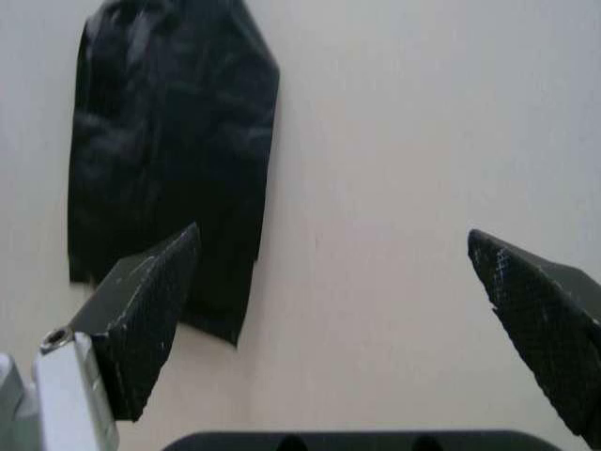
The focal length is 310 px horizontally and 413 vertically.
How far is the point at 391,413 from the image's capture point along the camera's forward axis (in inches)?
19.34

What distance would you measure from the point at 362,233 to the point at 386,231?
0.04 metres

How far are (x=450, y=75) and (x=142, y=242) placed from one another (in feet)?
1.63

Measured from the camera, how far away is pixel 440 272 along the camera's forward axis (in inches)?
18.08

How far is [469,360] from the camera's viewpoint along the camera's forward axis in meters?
0.47

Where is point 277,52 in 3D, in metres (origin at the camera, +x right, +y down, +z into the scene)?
(-0.029, -0.193, 0.450)

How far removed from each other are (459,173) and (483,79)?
101 mm

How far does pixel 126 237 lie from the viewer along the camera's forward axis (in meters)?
0.48

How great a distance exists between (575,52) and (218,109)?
1.623 feet

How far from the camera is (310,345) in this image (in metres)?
0.49

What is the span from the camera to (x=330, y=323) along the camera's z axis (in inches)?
19.14

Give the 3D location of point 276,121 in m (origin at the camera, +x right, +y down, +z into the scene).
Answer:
(-0.031, -0.119, 0.461)

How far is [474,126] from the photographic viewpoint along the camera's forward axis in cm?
43.2

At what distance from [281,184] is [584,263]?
450 mm

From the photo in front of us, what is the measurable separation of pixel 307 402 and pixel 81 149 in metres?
0.48

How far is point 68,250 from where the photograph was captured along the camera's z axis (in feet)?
1.67

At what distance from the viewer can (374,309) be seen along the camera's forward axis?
476 mm

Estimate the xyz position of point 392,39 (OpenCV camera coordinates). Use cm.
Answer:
(13.6, -19.9, 43.2)
